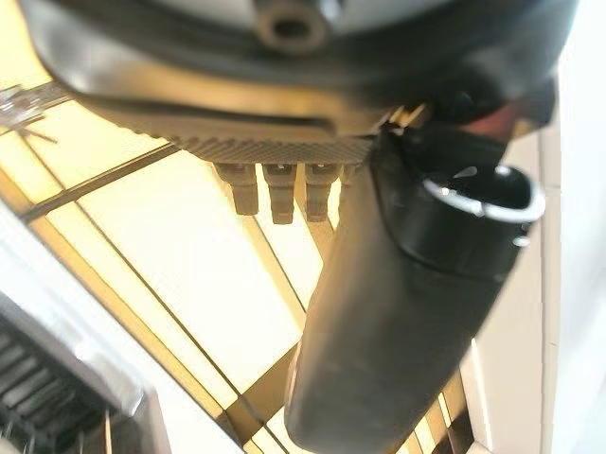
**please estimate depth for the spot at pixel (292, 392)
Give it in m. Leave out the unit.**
0.084

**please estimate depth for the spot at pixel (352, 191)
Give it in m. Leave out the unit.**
0.057

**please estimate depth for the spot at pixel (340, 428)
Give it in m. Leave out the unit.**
0.075

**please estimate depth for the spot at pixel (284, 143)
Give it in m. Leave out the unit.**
0.066

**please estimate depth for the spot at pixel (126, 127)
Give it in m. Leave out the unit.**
0.061

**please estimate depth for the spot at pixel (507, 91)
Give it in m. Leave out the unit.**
0.047

